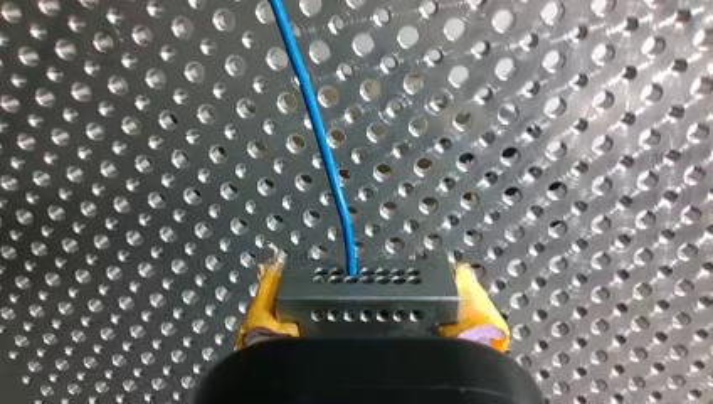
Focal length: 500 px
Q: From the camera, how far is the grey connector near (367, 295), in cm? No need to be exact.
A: Close to 11 cm.
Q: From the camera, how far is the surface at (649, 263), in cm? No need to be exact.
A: Close to 25 cm.
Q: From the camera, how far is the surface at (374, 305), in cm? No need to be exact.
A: Close to 11 cm.
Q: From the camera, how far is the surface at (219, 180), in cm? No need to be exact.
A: Close to 26 cm.
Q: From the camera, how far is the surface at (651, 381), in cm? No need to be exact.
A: Close to 28 cm.
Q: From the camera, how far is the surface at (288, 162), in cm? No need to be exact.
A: Close to 25 cm.
